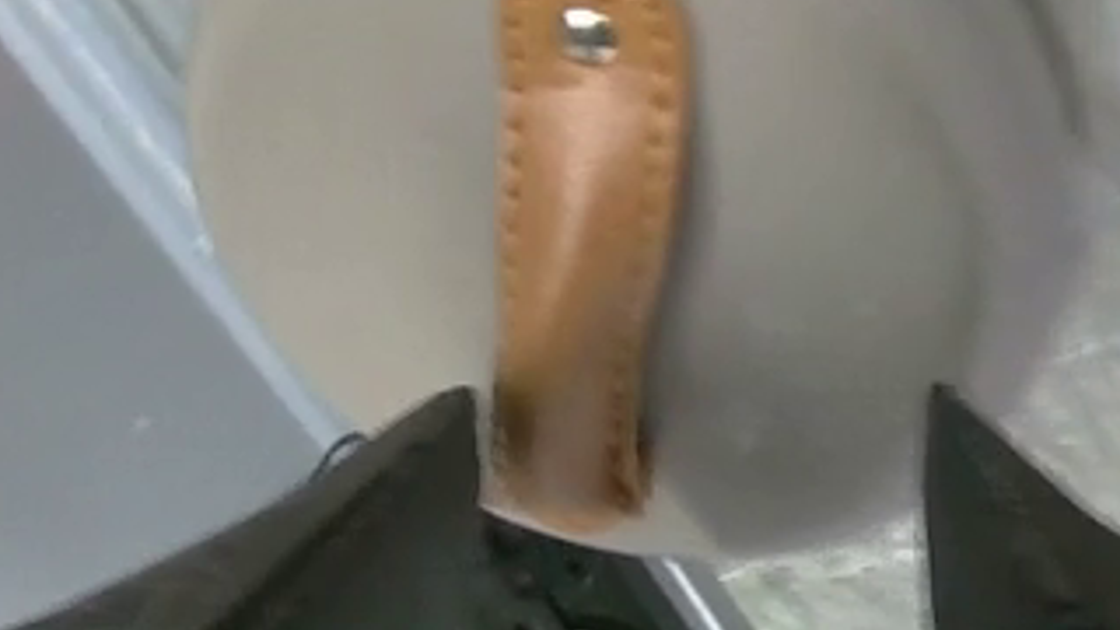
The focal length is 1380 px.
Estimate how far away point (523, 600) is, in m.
0.437
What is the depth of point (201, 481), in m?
0.454
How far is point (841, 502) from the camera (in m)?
0.167
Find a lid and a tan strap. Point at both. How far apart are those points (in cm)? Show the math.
Lid: pixel (876, 222), depth ≈ 14.2 cm
Tan strap: pixel (596, 57), depth ≈ 13.5 cm
Gap in the image plane ≈ 3.2 cm
Depth gap = 14.2 − 13.5 = 0.7 cm
Total distance = √(gap in the image plane² + depth gap²) = √(3.2² + 0.7²) = 3.3 cm
